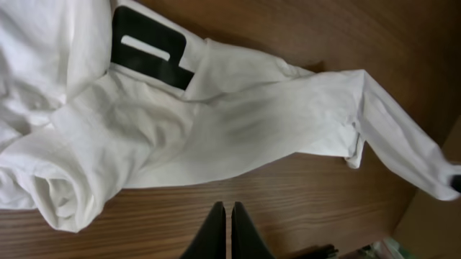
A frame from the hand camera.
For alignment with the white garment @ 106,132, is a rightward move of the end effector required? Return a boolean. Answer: false
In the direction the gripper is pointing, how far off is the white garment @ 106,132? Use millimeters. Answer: 86 millimetres
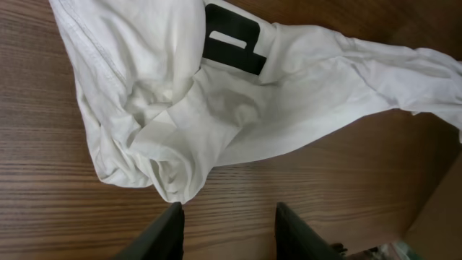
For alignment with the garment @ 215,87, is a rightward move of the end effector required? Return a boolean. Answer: false
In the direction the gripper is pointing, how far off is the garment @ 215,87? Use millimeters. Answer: 165 millimetres
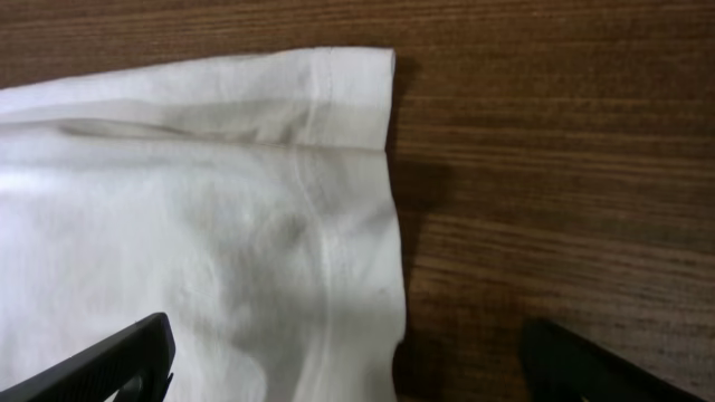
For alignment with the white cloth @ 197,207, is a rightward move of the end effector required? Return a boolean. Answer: false
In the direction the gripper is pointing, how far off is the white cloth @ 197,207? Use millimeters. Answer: 41 millimetres
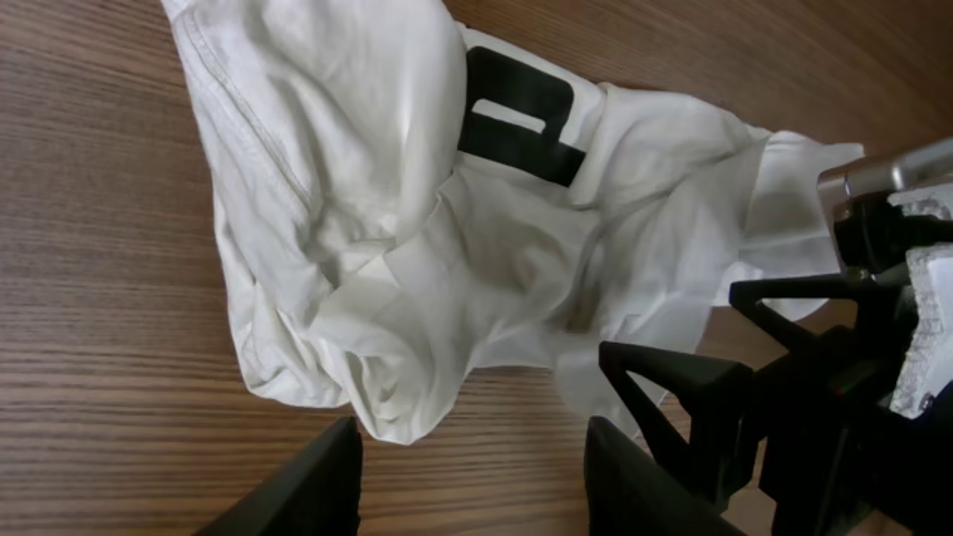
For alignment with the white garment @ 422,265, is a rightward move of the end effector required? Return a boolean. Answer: false
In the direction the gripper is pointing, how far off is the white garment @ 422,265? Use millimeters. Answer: 133 millimetres
